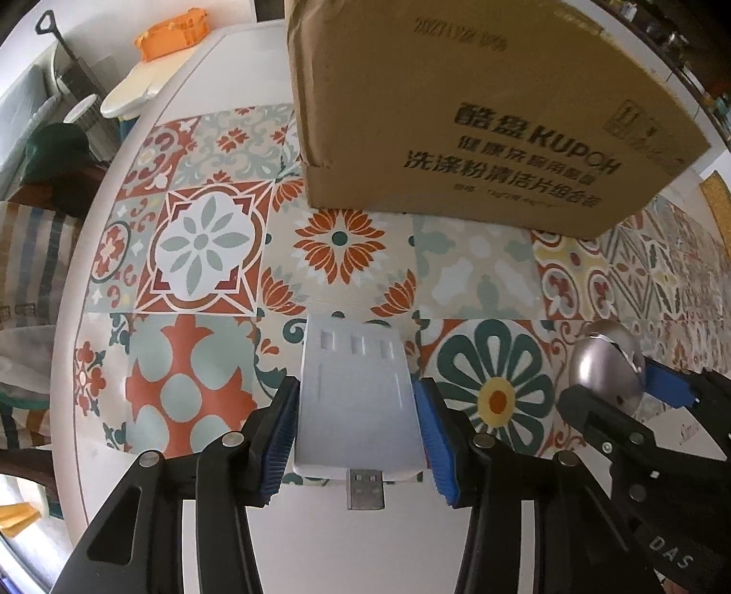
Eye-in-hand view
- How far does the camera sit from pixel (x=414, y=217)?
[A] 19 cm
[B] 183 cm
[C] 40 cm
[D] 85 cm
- [A] 19 cm
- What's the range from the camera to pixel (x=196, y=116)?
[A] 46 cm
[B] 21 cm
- [B] 21 cm
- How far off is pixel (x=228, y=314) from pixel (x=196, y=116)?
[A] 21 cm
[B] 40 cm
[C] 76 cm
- [A] 21 cm
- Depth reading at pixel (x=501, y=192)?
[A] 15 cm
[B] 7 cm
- [A] 15 cm
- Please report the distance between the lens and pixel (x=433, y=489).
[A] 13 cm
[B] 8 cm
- [A] 13 cm
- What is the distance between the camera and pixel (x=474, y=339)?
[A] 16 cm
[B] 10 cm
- [A] 16 cm
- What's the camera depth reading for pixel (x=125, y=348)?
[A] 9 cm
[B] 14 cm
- [B] 14 cm
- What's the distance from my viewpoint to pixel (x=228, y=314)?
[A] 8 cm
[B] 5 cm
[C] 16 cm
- [C] 16 cm
